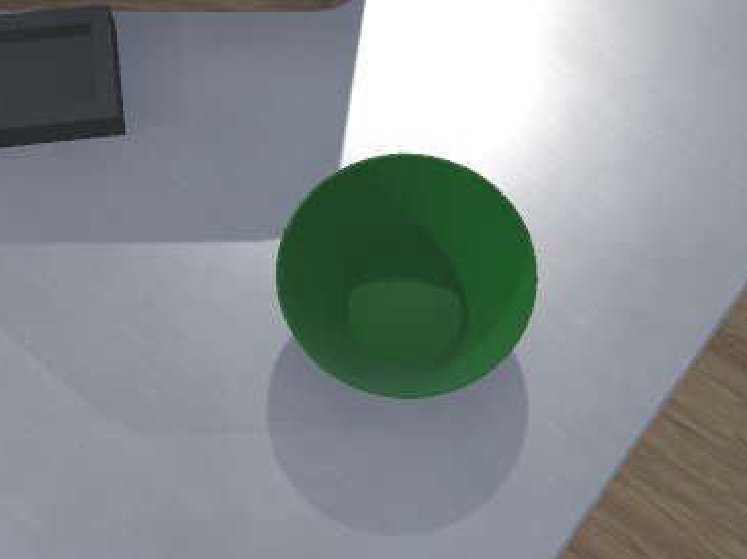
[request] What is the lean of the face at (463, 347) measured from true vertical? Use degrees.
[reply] 30
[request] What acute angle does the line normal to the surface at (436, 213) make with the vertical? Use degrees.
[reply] 61
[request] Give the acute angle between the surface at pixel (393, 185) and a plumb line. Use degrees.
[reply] 27
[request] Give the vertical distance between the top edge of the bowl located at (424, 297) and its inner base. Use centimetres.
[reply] 5.1
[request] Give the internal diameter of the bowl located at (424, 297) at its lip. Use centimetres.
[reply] 10.5
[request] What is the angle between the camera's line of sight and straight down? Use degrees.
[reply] 20
